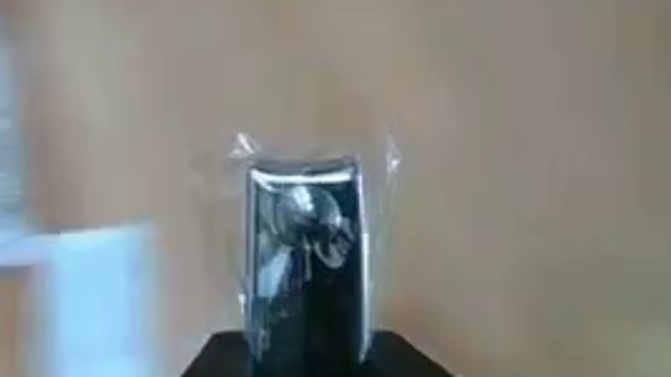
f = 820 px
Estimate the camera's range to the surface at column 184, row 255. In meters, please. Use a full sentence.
From the look of it, the surface at column 184, row 255 is 0.217 m from the camera.
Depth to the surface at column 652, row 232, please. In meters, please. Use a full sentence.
In camera coordinates, the surface at column 652, row 232 has a depth of 0.240 m.
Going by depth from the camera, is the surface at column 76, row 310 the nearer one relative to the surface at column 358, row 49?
Yes
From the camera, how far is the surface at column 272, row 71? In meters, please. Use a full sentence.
The camera sees the surface at column 272, row 71 at a depth of 0.237 m.
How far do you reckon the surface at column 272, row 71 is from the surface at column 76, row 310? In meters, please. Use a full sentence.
The distance from the surface at column 272, row 71 to the surface at column 76, row 310 is 0.087 m.
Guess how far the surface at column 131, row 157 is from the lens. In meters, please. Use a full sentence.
Along the camera's viewing axis, the surface at column 131, row 157 is 0.223 m out.
